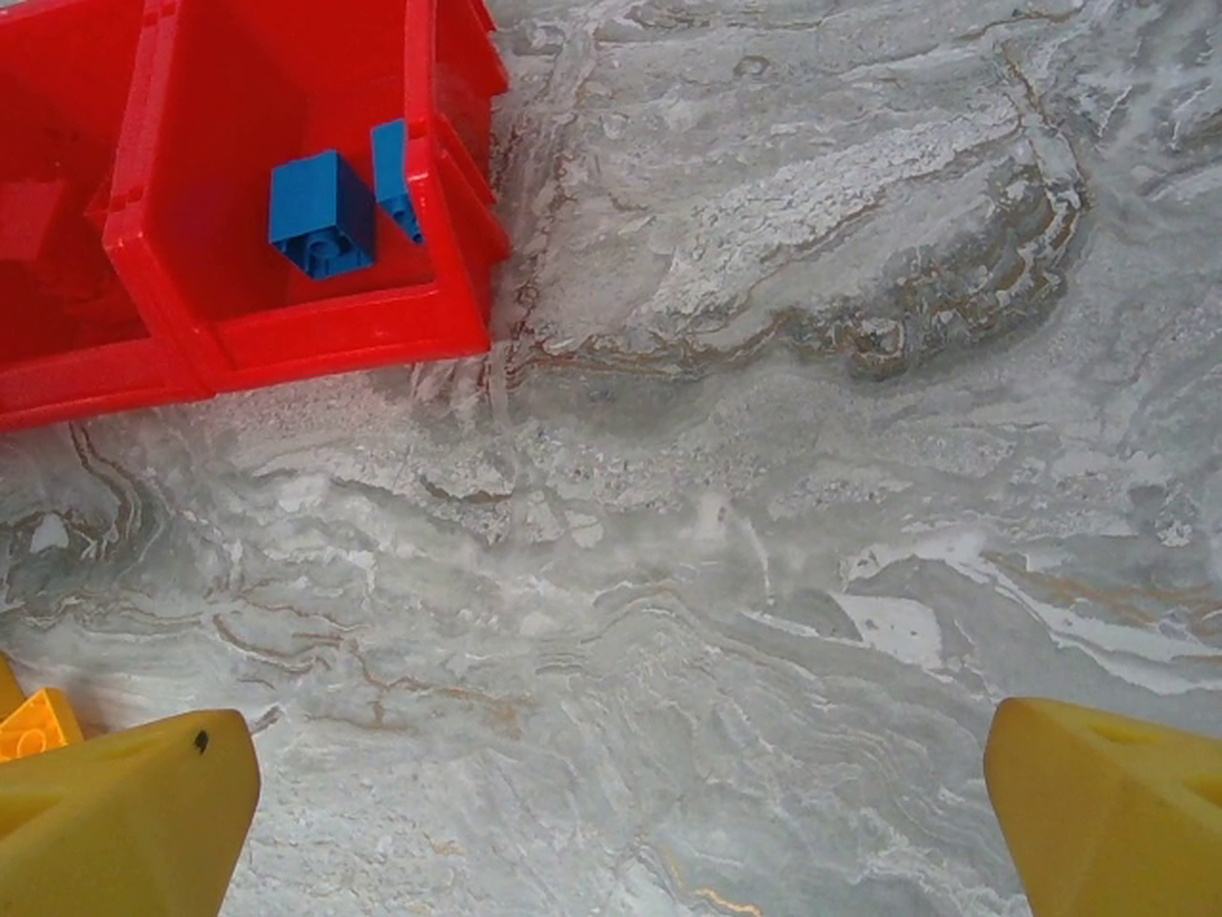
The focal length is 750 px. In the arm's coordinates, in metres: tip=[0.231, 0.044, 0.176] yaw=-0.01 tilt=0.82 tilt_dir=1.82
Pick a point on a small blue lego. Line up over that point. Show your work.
Small blue lego: at (319, 220)
Spot straight below the gripper: (751, 728)
Error right in the picture ≈ -0.154 m
Error up in the picture ≈ 0.197 m
Picture right, in the arm's axes = (cos(yaw), sin(yaw)) = (cos(-0.01), sin(-0.01)) = (1.000, -0.010)
Picture up, in the arm's axes = (-sin(yaw), cos(yaw)) = (0.010, 1.000)
Move = error right × picture right + error up × picture up = -0.154 × (1.000, -0.010) + 0.197 × (0.010, 1.000) = (-0.152, 0.199) m
Goal = tip + move = (0.231, 0.044) + (-0.152, 0.199) = (0.079, 0.243) m
Distance to move = √((-0.152)² + 0.199²) = 0.250 m
Lined up before the move (within 0.02 m)? 0.250 ≥ 0.02, so no
